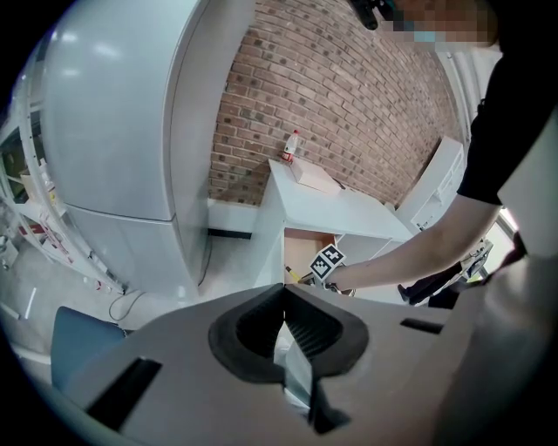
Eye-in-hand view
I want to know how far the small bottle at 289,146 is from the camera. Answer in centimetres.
73.4
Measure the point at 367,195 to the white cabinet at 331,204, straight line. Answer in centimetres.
84.6
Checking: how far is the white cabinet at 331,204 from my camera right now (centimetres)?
61.6
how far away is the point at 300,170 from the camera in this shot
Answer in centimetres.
64.3
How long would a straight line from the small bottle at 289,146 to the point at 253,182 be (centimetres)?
35.6
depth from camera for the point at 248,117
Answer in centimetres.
62.6
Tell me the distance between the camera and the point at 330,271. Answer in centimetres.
33.5
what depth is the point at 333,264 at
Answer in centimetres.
33.3
